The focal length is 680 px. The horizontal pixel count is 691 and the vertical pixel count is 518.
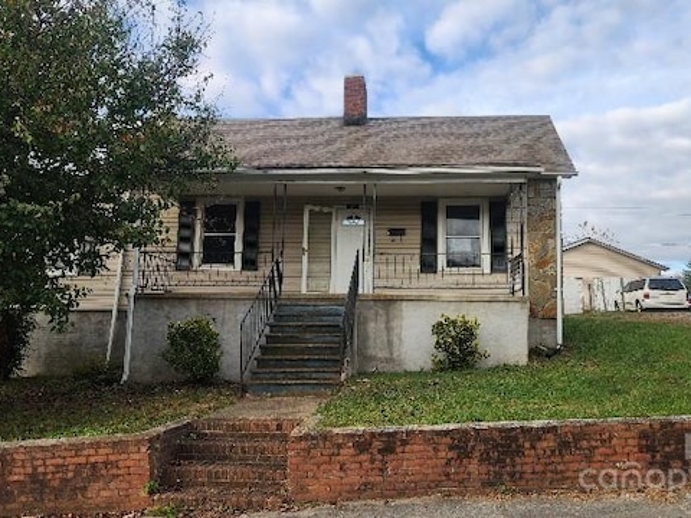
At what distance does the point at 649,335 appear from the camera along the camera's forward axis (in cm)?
1402

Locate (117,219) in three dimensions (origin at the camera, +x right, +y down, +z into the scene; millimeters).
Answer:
(-3093, -538, 9321)

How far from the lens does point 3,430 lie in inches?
342

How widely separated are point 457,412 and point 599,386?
9.24 ft

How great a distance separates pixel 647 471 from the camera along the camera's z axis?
6.37 metres

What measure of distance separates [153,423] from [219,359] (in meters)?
3.78

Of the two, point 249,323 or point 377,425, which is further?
point 249,323

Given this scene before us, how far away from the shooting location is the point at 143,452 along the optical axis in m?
6.94

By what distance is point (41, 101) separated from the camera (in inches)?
323

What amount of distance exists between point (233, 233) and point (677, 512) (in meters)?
11.0

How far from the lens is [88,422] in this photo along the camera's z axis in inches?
351

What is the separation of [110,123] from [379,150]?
648 cm

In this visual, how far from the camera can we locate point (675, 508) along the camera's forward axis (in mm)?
5832

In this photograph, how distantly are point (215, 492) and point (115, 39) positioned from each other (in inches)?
246

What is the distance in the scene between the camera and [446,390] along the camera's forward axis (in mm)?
9465

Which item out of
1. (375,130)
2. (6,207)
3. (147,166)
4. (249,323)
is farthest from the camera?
(375,130)

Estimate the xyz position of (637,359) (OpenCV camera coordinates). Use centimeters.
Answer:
(519, 178, 1185)

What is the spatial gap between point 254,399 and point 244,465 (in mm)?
2893

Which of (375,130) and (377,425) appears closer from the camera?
(377,425)

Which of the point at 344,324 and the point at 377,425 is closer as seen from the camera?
the point at 377,425

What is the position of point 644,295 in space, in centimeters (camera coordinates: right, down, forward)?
(1109, 136, 2468)

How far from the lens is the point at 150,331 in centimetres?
1289

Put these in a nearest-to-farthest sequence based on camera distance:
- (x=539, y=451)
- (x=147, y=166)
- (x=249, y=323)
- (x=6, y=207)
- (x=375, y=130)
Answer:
(x=539, y=451) < (x=6, y=207) < (x=147, y=166) < (x=249, y=323) < (x=375, y=130)
